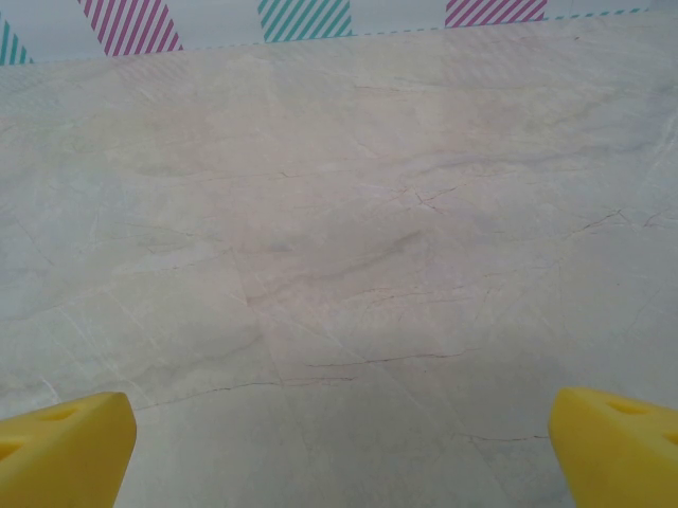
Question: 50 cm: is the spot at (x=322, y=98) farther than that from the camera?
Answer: nope

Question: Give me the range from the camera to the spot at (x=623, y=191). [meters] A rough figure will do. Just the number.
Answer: 0.22

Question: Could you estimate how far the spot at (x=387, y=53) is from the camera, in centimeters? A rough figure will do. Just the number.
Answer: 35

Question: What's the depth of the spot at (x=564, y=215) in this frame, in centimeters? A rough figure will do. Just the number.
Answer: 21

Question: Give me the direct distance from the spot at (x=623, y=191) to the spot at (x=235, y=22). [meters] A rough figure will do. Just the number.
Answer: 0.37

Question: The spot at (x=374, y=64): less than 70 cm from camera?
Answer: yep

